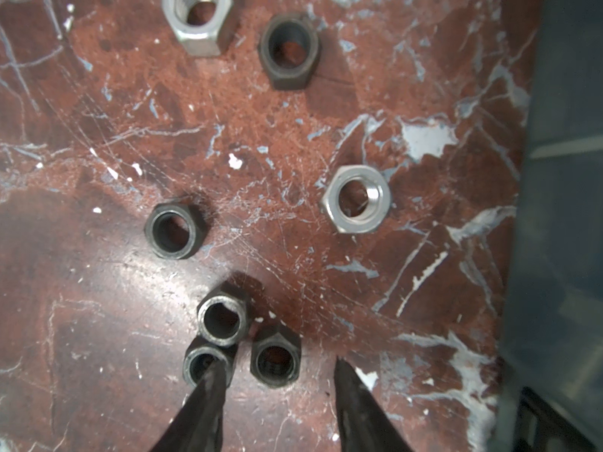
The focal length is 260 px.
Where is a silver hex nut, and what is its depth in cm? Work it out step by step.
Position in the image: (204, 40)
Edge pixels: (171, 28), (235, 28)
Apparent size = 235 − 171 = 64 px
Physical size ≈ 2.3 cm
Distance = focal length × physical size / apparent size = 260 × 2.3 / 64 = 9.3 cm
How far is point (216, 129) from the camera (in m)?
0.106
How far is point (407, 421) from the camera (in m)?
0.117
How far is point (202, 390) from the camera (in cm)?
7.7
